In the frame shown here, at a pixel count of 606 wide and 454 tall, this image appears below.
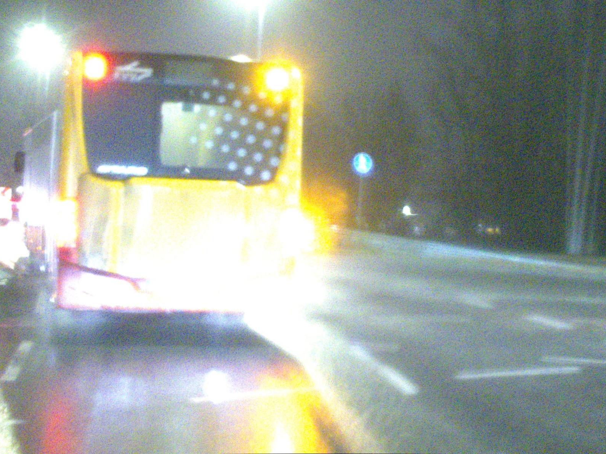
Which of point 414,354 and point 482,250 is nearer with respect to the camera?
point 414,354

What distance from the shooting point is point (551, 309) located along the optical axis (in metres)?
19.9

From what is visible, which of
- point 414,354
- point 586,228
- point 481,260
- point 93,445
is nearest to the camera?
point 93,445

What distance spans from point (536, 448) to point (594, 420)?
130 cm

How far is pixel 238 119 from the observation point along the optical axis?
1302cm

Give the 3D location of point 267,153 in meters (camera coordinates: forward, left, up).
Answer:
(13.01, 0.36, 0.74)

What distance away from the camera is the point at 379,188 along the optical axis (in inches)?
1639

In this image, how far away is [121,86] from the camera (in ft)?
41.9

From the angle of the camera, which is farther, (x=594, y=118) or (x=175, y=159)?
(x=594, y=118)

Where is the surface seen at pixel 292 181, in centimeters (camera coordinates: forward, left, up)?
(1311, 11, 45)

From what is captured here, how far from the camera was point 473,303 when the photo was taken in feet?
66.5

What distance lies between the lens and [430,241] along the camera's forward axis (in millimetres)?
31575

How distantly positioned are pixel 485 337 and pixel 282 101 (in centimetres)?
420

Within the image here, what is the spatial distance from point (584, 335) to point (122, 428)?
6532 millimetres

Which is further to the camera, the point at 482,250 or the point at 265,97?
the point at 482,250

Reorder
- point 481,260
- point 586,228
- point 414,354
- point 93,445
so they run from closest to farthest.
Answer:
point 93,445 → point 414,354 → point 481,260 → point 586,228

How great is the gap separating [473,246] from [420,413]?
21.5 metres

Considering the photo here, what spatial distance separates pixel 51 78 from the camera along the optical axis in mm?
12649

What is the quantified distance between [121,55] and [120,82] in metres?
0.27

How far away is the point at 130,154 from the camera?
1282cm

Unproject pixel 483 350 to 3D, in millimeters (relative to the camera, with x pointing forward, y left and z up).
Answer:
(14071, -1966, -1332)

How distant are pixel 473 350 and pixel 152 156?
163 inches

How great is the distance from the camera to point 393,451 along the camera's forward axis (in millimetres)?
8333
